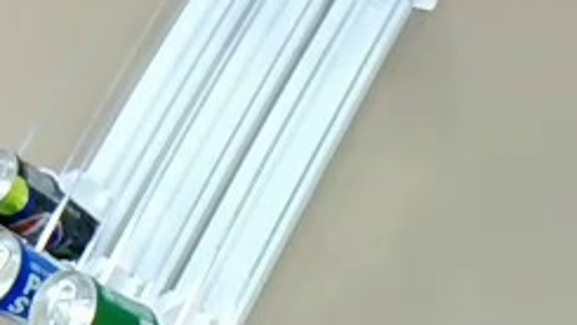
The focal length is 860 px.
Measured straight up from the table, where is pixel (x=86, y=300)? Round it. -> roughly 14 cm
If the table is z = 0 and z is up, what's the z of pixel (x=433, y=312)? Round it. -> roughly 0 cm
